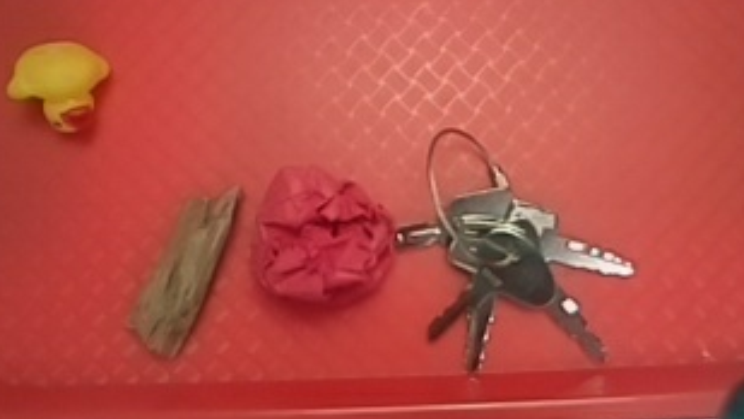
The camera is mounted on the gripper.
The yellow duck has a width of 3.0 centimeters.
